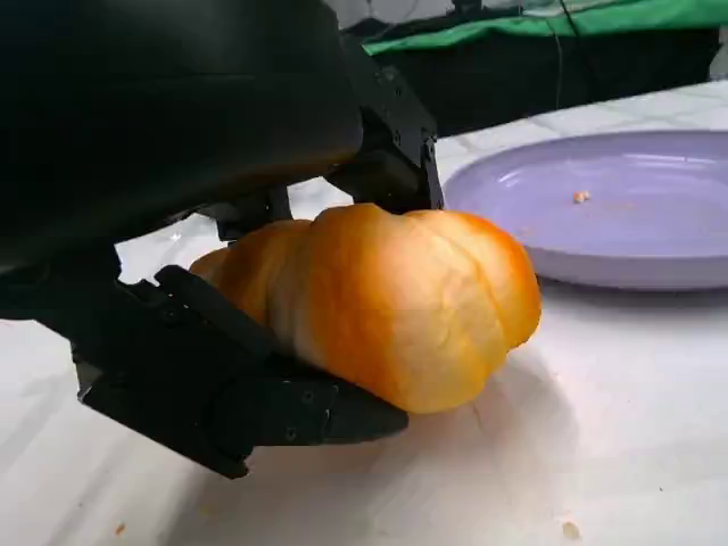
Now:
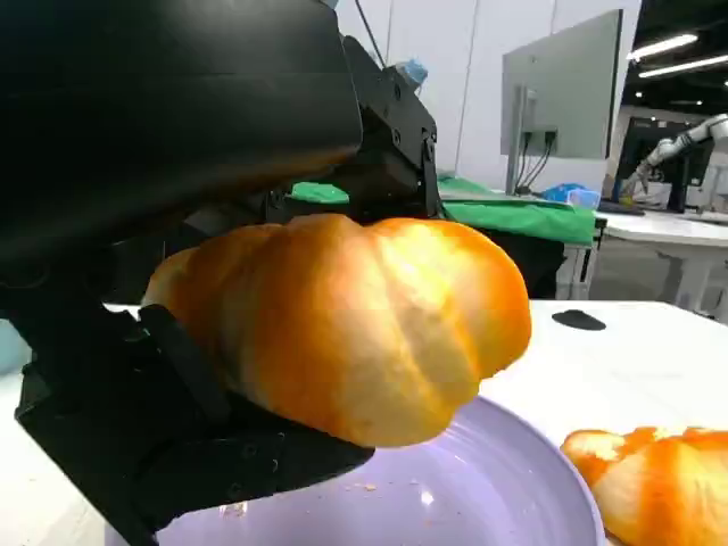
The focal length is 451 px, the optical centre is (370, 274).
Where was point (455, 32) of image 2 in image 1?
out of view
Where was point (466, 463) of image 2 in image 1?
[706, 184]
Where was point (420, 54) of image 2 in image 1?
out of view
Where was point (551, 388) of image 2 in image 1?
out of view
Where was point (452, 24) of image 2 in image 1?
out of view
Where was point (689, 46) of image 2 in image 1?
out of view
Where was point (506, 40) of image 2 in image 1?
out of view
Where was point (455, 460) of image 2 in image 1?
[693, 184]
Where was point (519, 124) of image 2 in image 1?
out of view
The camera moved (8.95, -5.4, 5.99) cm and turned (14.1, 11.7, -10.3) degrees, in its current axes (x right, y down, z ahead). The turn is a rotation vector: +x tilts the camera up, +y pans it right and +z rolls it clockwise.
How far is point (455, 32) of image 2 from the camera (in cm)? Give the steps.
Same point in image 1: out of view, so can't triangulate
Depth by eye ≈ 198.2 cm
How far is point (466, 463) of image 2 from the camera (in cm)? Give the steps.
Same point in image 1: (706, 184)
Lens distortion: small
With the camera's turn undone = (706, 184) rotated by (-14.1, -11.7, 10.3) degrees = (579, 346)
Parallax in y = 346 − 463 = -117 px
Pixels from centre = 346 − 274 = 72 px
Depth = (focal length × move down − pixels from centre × move ahead) / parallax = (451 × (-5.4) − 72 × 5.99) / (-117) = (-2435.4 − 431.28) / (-117) = -2866.68 / (-117) = 24.5 cm
